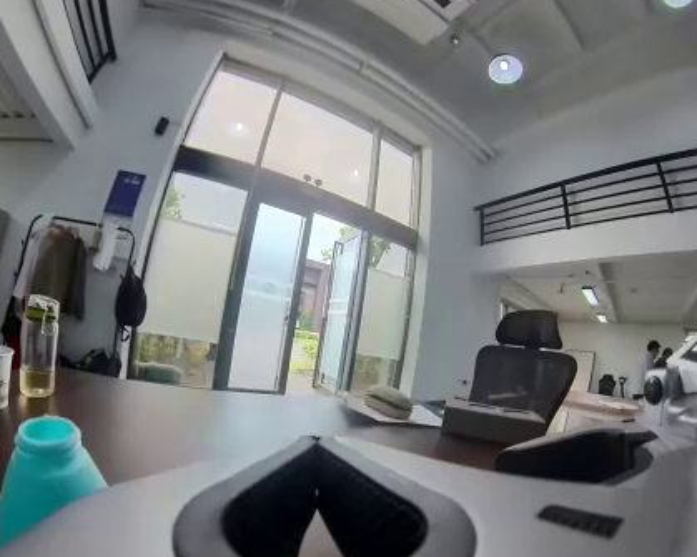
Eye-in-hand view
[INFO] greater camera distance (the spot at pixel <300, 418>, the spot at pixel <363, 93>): The spot at pixel <363, 93>
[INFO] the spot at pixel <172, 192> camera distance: 2.3 m
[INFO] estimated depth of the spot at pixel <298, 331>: 3.0 m
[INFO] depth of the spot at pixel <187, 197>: 2.4 m
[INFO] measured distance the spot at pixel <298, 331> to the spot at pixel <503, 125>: 5.1 m
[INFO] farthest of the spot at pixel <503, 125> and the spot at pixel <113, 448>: The spot at pixel <503, 125>
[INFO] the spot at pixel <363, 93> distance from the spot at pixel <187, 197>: 2.9 m
